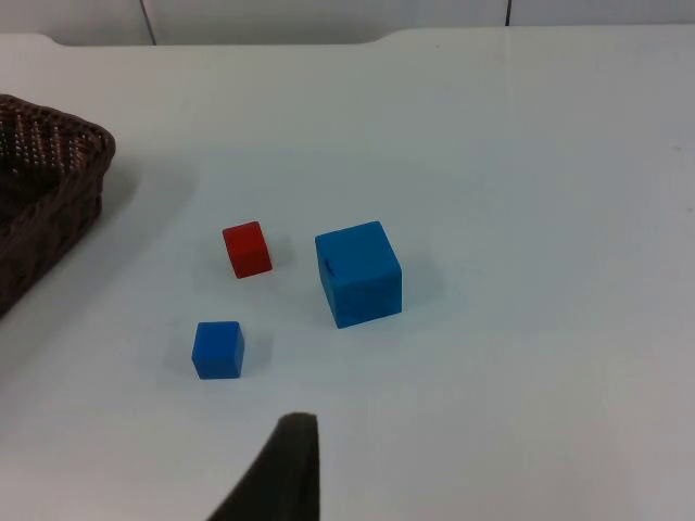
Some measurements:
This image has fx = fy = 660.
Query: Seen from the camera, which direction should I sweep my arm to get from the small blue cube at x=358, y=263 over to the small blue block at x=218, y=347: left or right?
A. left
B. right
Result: A. left
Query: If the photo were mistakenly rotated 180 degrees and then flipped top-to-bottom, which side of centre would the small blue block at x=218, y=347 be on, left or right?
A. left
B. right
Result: B. right
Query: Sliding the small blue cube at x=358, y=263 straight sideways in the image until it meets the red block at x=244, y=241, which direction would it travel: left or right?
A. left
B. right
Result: A. left
